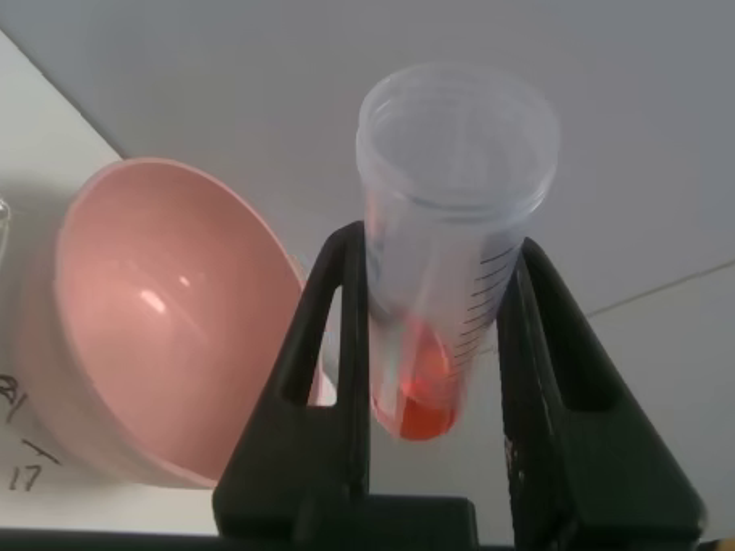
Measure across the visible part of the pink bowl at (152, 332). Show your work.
Real size ≈ 13.8 cm
Edges: (84, 458), (217, 182)
Apparent size = √((217 - 84)² + (458 - 182)²) = 306 px
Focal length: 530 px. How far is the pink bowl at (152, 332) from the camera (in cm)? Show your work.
Depth = focal length · real size / apparent size = 530 · 13.8 / 306 = 23.9 cm
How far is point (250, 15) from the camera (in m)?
0.27
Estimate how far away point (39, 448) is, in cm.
21.5
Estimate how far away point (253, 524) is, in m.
0.06
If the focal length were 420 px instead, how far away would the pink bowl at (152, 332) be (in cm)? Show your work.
Depth = focal length · real size / apparent size = 420 · 13.8 / 306 = 18.9 cm
